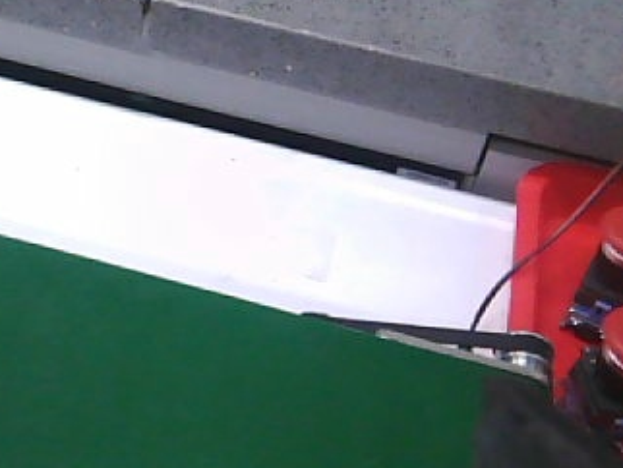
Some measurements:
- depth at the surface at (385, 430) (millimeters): 406
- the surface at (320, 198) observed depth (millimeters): 600
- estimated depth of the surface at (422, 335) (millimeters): 452
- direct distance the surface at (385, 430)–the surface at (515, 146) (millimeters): 255
